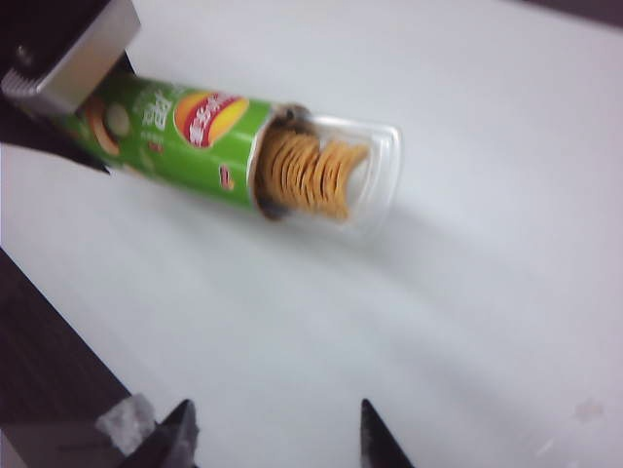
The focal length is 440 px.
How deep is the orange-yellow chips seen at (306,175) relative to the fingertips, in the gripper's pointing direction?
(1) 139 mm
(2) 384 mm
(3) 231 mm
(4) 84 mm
1
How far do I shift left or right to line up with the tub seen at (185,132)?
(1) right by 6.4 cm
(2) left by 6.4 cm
2
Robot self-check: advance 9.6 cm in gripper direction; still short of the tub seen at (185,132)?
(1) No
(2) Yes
2
